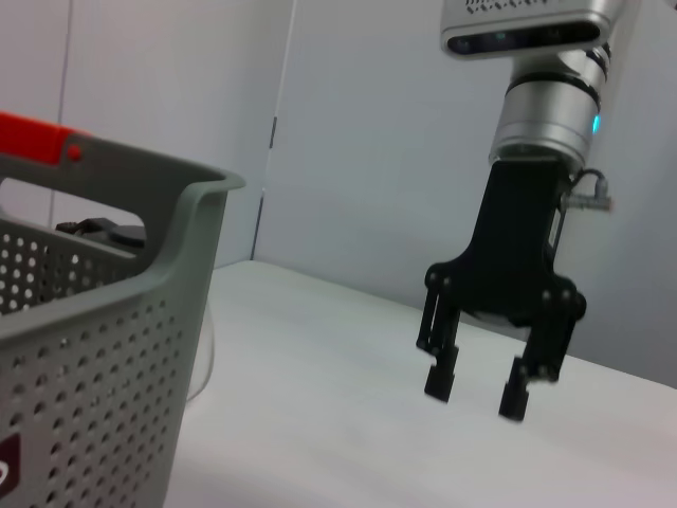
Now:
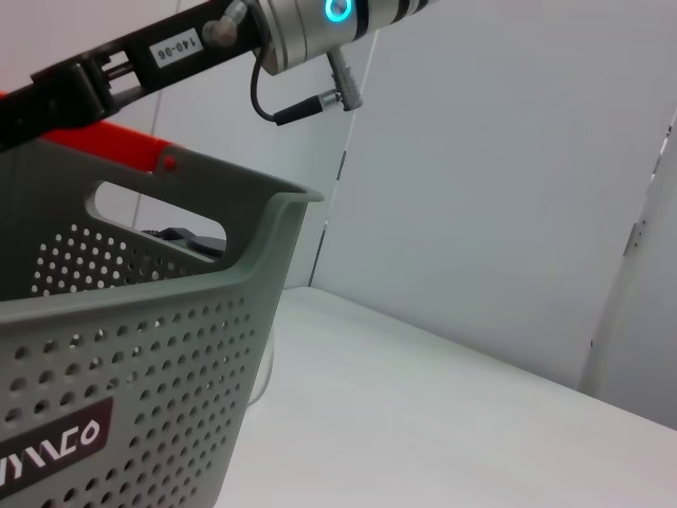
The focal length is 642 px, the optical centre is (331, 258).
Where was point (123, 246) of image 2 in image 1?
[34, 246]
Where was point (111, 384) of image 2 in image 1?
[15, 420]
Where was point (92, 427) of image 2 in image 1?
[0, 467]
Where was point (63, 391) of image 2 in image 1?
out of view
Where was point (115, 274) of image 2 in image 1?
[29, 277]
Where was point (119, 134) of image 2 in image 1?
[15, 125]
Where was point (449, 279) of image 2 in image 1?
[391, 241]
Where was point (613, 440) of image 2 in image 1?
[559, 387]
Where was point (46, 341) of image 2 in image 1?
out of view
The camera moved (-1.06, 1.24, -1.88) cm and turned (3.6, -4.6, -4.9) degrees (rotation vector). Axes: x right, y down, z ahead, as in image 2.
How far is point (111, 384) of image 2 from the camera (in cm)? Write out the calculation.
Match in image 1: (15, 420)
Lens distortion: small
Without the rotation = (15, 420) rotated by (-3.6, 4.6, 4.9) degrees = (58, 432)
Shift in x = 58 - 111 = -53 px
Pixels from centre = 58 - 331 = -273 px
Depth = (focal length × move right - pixels from centre × move ahead) / shift = (642 × (-1.06) - (-273) × (-1.88)) / (-53) = (-680.52 - 513.24) / (-53) = -1193.76 / (-53) = 22.5 cm
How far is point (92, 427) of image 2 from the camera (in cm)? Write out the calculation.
Match in image 1: (0, 467)
Lens distortion: small
Without the rotation = (0, 467) rotated by (-3.6, 4.6, 4.9) degrees = (39, 477)
Shift in x = 39 - 92 = -53 px
Pixels from centre = 39 - 331 = -292 px
Depth = (focal length × move right - pixels from centre × move ahead) / shift = (642 × (-1.06) - (-292) × (-1.88)) / (-53) = (-680.52 - 548.96) / (-53) = -1229.48 / (-53) = 23.2 cm
